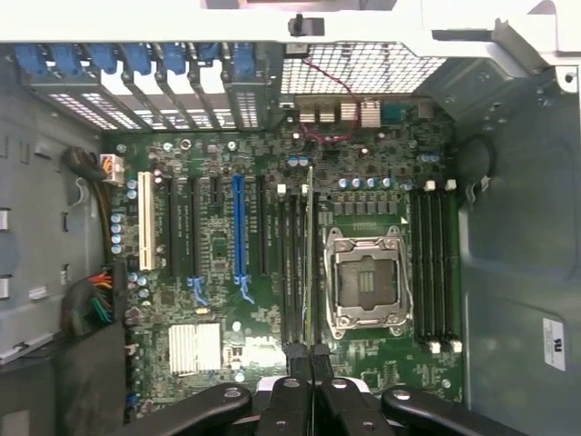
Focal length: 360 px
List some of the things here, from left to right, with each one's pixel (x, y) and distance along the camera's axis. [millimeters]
blue expansion slot: [30, 57]; 203 mm
blue expansion slot: [66, 57]; 204 mm
white expansion slot: [145, 179]; 312 mm
black RAM slot: [172, 251]; 320 mm
blue expansion slot: [174, 60]; 210 mm
black RAM slot: [194, 224]; 319 mm
blue expansion slot: [195, 283]; 311 mm
black RAM slot: [215, 183]; 321 mm
green motherboard: [224, 236]; 329 mm
blue expansion slot: [241, 279]; 314 mm
black RAM slot: [260, 188]; 324 mm
black RAM slot: [281, 215]; 331 mm
black RAM slot: [295, 302]; 329 mm
black RAM slot: [318, 306]; 330 mm
black RAM slot: [418, 282]; 335 mm
black RAM slot: [426, 201]; 336 mm
black RAM slot: [437, 232]; 338 mm
black RAM slot: [446, 200]; 338 mm

